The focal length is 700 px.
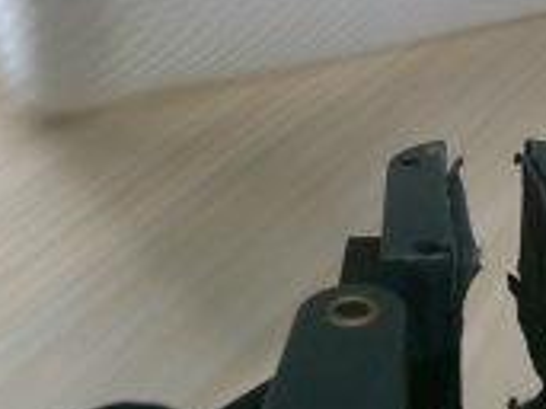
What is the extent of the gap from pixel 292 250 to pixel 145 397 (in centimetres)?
4.0

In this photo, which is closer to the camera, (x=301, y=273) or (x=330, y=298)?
(x=330, y=298)

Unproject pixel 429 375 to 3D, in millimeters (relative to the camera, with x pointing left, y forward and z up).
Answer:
(-17, 77, -19)

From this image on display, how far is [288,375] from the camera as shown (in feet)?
0.205

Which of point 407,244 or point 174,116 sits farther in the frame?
point 174,116

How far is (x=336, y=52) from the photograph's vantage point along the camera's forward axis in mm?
173

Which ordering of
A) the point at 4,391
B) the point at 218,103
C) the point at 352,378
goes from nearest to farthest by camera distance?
the point at 352,378, the point at 4,391, the point at 218,103

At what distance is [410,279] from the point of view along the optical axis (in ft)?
0.241

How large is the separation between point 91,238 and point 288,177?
4.3 cm

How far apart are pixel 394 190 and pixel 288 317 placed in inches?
2.76

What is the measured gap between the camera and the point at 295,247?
0.157 metres

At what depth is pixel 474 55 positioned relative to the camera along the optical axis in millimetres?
182

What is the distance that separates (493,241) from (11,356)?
4.03 inches

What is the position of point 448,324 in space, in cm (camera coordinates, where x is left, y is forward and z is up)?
(-1.9, 7.4, -1.3)

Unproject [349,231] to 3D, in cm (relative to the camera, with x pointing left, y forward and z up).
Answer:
(-1.8, 15.9, -0.6)

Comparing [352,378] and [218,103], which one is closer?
[352,378]

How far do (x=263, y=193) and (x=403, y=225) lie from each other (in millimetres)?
84

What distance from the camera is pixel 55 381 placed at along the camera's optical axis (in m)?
0.143

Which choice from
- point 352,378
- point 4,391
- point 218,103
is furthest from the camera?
point 218,103

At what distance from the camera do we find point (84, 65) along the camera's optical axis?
150 mm

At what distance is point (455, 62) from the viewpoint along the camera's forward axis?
0.181 metres

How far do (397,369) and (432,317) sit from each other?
0.048 feet

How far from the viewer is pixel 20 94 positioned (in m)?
0.163
